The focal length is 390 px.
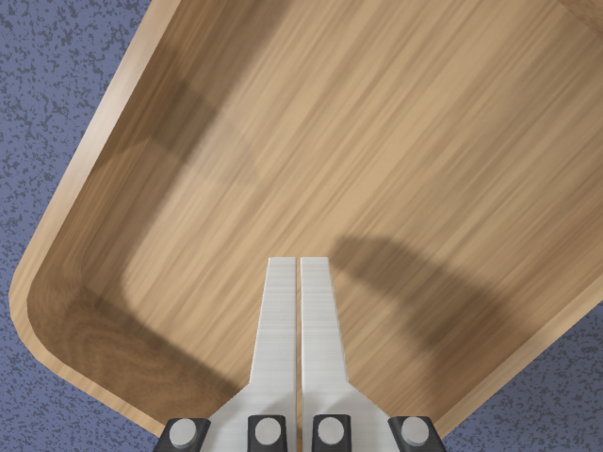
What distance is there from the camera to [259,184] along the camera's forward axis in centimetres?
12.7

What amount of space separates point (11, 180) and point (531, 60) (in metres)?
0.17

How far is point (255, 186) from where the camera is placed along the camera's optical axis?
0.13 meters

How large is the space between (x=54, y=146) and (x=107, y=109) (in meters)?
0.05

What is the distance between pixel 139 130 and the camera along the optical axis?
0.377 ft

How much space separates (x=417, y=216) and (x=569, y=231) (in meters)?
0.04

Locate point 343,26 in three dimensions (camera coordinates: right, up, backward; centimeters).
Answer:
(1.2, 5.7, -11.1)

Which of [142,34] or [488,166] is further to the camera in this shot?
[488,166]

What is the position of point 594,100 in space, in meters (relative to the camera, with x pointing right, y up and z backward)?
(0.084, 0.036, -0.111)

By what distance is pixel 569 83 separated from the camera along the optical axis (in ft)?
0.36

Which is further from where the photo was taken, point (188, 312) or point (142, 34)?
point (188, 312)

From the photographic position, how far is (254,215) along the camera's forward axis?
131 millimetres

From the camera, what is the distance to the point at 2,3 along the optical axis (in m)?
0.12

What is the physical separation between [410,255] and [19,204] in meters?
0.14

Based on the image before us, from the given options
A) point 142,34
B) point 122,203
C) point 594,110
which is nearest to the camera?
point 142,34

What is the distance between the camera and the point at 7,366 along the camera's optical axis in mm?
164

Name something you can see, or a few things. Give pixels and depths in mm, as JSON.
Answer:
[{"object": "tray", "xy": [343, 168], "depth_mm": 123}]

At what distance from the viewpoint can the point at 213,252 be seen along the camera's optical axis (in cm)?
13.6
